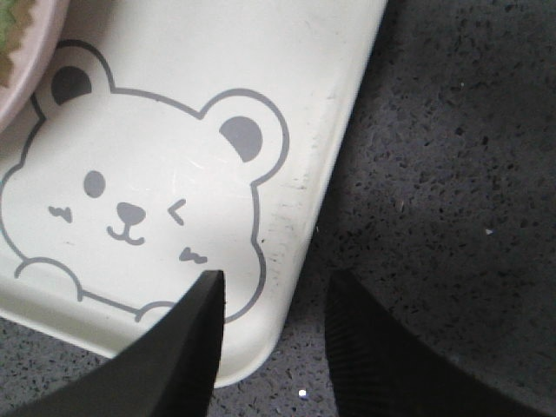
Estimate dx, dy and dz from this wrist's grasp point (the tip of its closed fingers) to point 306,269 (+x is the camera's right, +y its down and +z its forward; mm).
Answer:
(11, -1, 42)

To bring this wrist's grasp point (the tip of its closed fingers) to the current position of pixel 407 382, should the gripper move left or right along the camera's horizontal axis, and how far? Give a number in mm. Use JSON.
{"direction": "right", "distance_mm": 20}

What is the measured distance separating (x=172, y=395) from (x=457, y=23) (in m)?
0.14

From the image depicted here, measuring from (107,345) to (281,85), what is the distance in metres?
0.12

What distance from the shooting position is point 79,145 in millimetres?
168

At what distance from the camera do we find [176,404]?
0.07 metres

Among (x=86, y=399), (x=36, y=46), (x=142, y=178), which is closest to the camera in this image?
(x=86, y=399)

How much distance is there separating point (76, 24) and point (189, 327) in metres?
0.13

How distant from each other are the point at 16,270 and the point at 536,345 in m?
0.20

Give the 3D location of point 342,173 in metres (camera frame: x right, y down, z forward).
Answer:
(0.023, -0.007, 0.155)

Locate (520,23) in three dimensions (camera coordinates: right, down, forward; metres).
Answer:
(0.078, -0.055, 0.139)

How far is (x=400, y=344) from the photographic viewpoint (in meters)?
0.08

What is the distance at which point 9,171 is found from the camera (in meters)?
0.17

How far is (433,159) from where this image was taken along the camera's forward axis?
0.490ft

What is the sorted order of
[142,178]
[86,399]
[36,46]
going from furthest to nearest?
1. [142,178]
2. [36,46]
3. [86,399]

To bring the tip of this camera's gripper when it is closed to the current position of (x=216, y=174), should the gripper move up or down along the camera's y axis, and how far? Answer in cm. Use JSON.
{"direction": "up", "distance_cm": 3.7}

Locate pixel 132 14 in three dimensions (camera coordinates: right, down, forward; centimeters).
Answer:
(-5.3, -6.5, 15.8)

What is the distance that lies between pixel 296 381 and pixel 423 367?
0.11 metres

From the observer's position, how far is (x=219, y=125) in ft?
0.52

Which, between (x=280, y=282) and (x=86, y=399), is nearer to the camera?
(x=86, y=399)

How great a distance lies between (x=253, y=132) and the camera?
15.6 centimetres

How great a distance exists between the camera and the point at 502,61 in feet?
0.47

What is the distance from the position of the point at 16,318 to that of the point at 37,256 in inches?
0.98

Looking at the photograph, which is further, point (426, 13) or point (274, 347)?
point (274, 347)

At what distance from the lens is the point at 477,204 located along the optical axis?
0.15m

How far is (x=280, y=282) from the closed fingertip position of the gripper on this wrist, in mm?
40
